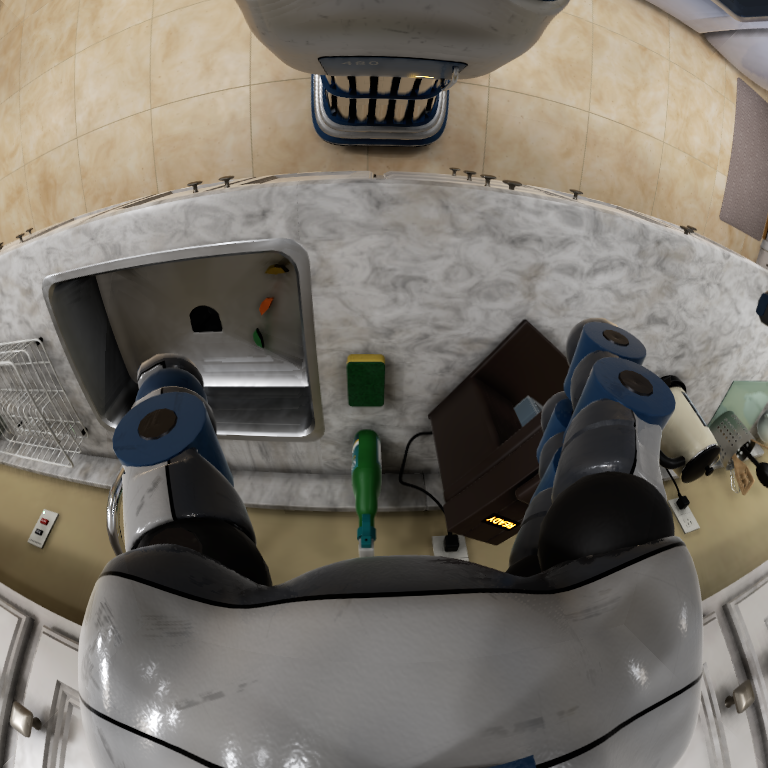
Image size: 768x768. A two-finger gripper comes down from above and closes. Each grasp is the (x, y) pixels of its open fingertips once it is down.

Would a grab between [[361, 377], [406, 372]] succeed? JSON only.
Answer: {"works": false, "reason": "finger_hits_object"}

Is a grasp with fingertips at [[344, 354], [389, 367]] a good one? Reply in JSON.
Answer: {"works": true}

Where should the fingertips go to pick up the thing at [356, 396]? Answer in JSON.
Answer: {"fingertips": [[342, 377], [389, 377]]}

